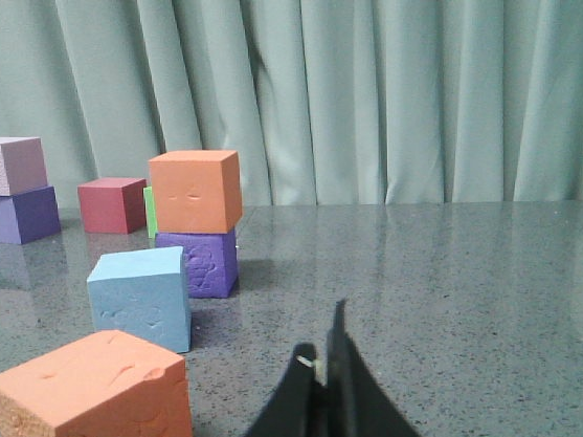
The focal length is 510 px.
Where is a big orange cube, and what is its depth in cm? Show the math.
Location: (195, 182)
Opposite edges: (154, 194), (240, 190)
Size in the image = √((240 - 154)² + (194 - 190)²) = 86 px
Physical size ≈ 7.4 cm
Distance from the camera = focal length × physical size / size in the image = 510 × 7.4 / 86 = 43.9 cm
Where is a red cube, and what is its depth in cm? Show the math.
Location: (111, 201)
Opposite edges: (111, 177), (111, 233)
Size in the image = 233 - 177 = 56 px
Physical size ≈ 7.2 cm
Distance from the camera = focal length × physical size / size in the image = 510 × 7.2 / 56 = 65.6 cm
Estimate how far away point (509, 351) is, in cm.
35.6
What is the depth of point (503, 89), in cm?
72.6
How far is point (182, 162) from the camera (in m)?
0.42
